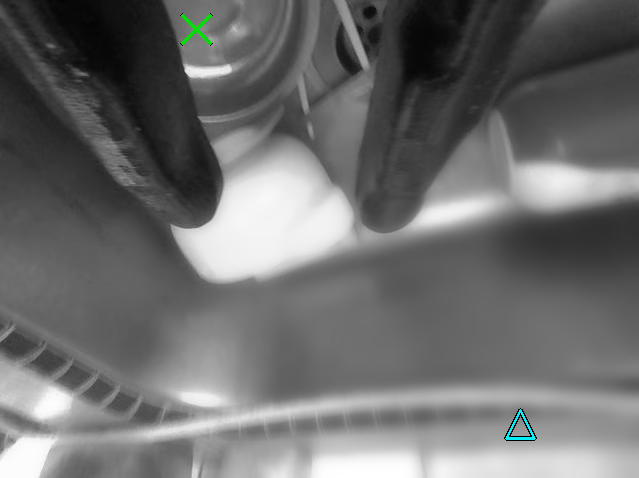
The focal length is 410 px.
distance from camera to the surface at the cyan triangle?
24.7cm.
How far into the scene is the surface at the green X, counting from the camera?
21.5cm.
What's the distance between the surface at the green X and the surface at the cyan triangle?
29.9cm.
